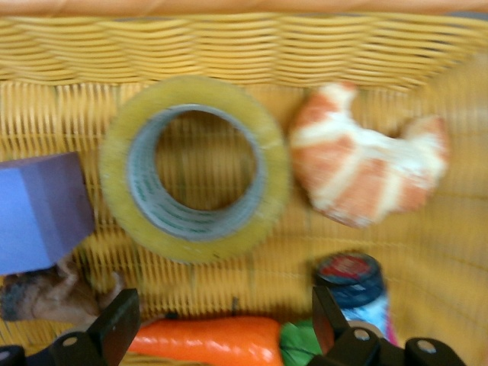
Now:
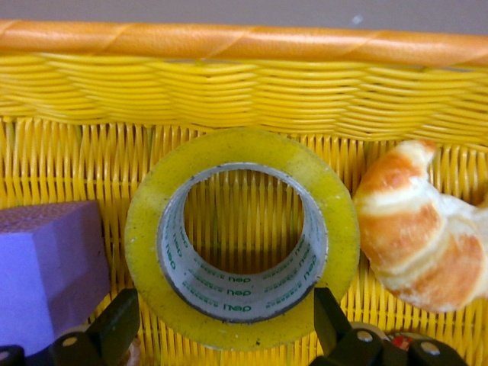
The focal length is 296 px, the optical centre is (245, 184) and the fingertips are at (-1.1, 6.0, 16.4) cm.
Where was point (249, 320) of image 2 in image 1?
[209, 238]
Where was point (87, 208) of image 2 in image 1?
[67, 156]
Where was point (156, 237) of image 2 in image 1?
[125, 172]
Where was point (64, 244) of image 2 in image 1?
[49, 182]
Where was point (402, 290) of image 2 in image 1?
[327, 208]
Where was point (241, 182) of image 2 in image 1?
[198, 130]
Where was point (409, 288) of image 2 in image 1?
[333, 206]
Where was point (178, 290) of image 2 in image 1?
[148, 215]
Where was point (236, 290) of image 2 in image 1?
[201, 220]
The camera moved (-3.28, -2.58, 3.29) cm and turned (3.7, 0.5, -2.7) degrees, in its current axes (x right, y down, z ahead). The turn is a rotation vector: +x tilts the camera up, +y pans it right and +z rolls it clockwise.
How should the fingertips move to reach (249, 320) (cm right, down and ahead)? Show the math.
Same point in image 1: (209, 238)
Lens distortion: small
With the camera's turn undone = (209, 238) rotated by (-3.7, -0.5, 2.7) degrees = (203, 256)
Disparity in y = 256 − 320 = -64 px
Pixels from centre = 256 − 184 = 72 px
Depth = (focal length × move down − pixels from centre × move ahead) ÷ disparity = (296 × (-2.58) − 72 × 3.29) ÷ (-64) = (-763.68 − 236.88) ÷ (-64) = -1000.56 ÷ (-64) = 15.6 cm
Right of the camera = (x − centre x) × depth ÷ focal length = (249 − 245) × 15.6 ÷ 296 = 0.2 cm
Down from the camera = (y − centre y) × depth ÷ focal length = (320 − 184) × 15.6 ÷ 296 = 7.2 cm
Offset = (right, down, depth) − fingertips = (0.2, 7.2, 15.6) − (-1.1, 6.0, 16.4) = (1.3, 1.2, -0.8) cm
Between the fingers? maybe
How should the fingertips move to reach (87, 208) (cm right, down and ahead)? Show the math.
Same point in image 1: (67, 156)
Lens distortion: small
With the camera's turn undone = (67, 156) rotated by (-3.7, -0.5, 2.7) degrees = (65, 167)
Disparity in y = 167 − 208 = -41 px
Pixels from centre = 167 − 184 = -17 px
Depth = (focal length × move down − pixels from centre × move ahead) ÷ disparity = (296 × (-2.58) − (-17) × 3.29) ÷ (-41) = (-763.68 − (-55.93)) ÷ (-41) = -707.75 ÷ (-41) = 17.3 cm
Right of the camera = (x − centre x) × depth ÷ focal length = (87 − 245) × 17.3 ÷ 296 = -9.2 cm
Down from the camera = (y − centre y) × depth ÷ focal length = (208 − 184) × 17.3 ÷ 296 = 1.4 cm
Offset = (right, down, depth) − fingertips = (-9.2, 1.4, 17.3) − (-1.1, 6.0, 16.4) = (-8.1, -4.6, 0.9) cm
Between the fingers? no
